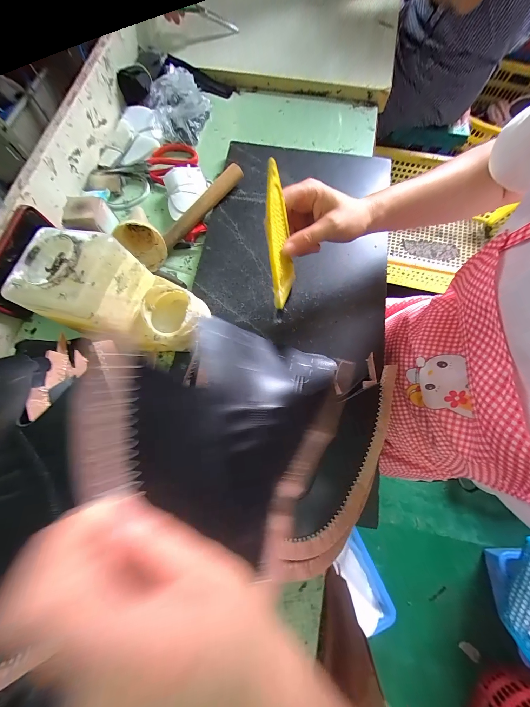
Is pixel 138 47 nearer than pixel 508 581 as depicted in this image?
Yes

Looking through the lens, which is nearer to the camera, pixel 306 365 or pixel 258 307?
pixel 306 365

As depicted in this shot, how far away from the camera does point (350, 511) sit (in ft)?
0.89

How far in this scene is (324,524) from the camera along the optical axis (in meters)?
0.26

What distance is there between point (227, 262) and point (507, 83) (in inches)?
77.45

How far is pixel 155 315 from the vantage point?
32.9 cm

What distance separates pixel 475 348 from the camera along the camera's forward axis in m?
0.23

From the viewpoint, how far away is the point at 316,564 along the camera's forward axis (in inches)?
9.62

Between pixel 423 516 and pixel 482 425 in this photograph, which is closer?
pixel 482 425

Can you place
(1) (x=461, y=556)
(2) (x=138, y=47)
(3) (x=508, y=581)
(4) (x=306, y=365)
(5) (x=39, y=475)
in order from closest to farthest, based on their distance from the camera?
(5) (x=39, y=475) < (4) (x=306, y=365) < (2) (x=138, y=47) < (3) (x=508, y=581) < (1) (x=461, y=556)

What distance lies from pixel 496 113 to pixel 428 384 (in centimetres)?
188.8

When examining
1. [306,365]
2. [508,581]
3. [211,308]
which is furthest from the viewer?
[508,581]

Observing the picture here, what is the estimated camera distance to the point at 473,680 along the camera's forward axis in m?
0.78

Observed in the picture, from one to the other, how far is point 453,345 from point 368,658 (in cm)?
38.1

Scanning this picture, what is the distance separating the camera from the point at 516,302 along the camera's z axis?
185 millimetres

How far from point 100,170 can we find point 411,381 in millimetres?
648

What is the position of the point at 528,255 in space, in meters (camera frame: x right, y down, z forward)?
(0.206, -0.077, 0.187)

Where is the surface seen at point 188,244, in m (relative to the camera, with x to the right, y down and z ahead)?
(-0.130, -0.186, 0.410)

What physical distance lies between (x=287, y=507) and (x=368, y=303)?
0.29m

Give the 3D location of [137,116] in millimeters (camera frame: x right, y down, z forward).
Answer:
(-245, -455, 462)

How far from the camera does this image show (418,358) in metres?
0.32

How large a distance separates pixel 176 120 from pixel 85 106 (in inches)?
5.71

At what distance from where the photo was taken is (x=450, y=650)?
0.81 meters
